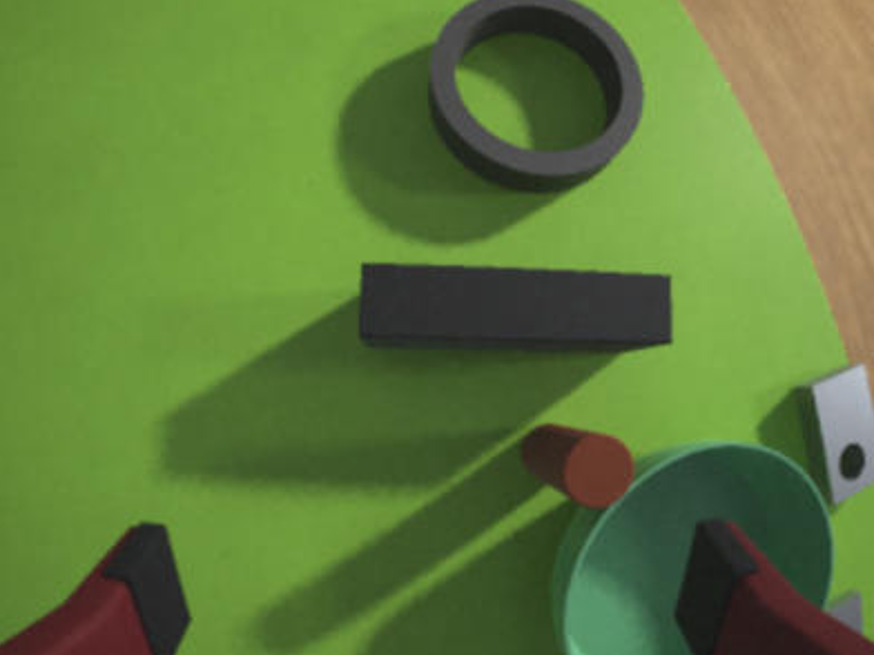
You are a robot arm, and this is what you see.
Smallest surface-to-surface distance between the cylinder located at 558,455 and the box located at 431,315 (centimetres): 3.0
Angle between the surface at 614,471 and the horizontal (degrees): 0
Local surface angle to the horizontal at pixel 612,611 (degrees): 0
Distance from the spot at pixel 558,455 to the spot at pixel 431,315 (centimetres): 6.3
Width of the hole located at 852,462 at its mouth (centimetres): 1.9
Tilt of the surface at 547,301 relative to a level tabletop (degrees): 0
